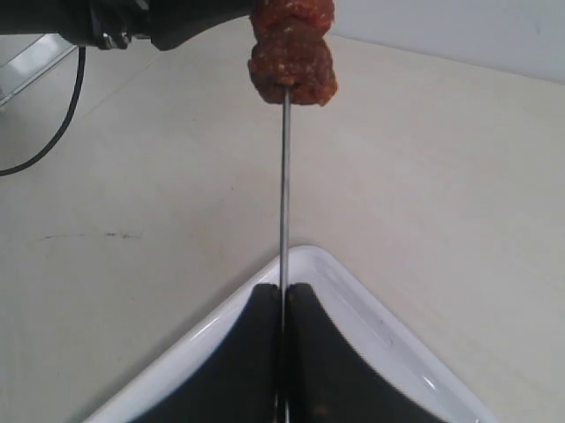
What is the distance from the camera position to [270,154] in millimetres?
453

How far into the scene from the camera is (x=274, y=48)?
10.9 centimetres

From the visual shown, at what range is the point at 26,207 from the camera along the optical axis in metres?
0.63

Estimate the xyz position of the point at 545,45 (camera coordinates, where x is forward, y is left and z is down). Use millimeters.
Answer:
(333, -201, -113)

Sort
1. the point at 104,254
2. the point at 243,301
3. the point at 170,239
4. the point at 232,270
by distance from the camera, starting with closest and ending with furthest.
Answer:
the point at 243,301, the point at 232,270, the point at 170,239, the point at 104,254

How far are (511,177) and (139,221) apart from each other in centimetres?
36.2

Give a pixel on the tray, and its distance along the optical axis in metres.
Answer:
[371, 308], 0.278 metres

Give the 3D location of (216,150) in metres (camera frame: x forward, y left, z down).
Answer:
(0.506, 0.075, -0.051)

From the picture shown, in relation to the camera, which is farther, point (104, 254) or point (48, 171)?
point (48, 171)

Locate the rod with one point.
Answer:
(282, 195)

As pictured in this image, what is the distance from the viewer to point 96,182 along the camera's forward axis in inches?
23.01

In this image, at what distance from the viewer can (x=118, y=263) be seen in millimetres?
445

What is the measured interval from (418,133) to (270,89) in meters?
0.29

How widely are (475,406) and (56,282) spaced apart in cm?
42.3

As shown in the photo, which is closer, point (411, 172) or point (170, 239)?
point (411, 172)

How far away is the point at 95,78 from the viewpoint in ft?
2.87

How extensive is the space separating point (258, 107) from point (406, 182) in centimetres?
24.4

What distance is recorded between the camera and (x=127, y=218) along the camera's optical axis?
0.49m

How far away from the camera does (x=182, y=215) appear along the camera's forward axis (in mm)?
452
